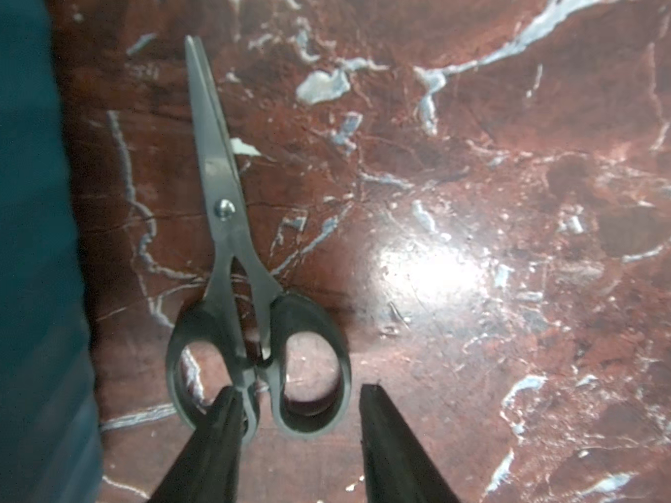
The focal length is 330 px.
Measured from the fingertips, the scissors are 2 centimetres away.
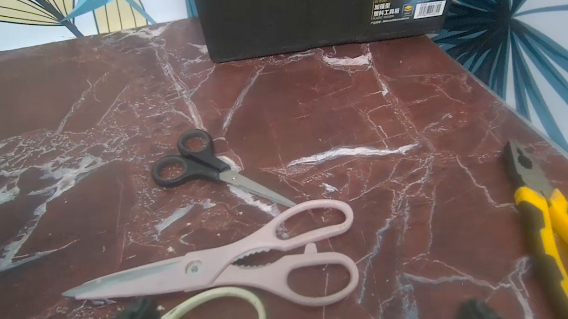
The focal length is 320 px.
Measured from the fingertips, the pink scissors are 15 centimetres away.
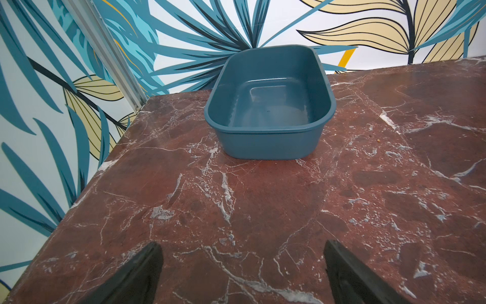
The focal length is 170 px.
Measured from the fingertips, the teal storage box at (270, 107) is 27 centimetres away.
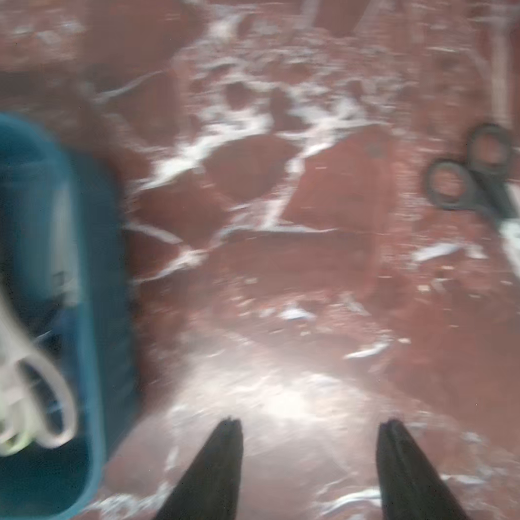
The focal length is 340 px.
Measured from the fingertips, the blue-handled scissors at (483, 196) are 20 centimetres away.
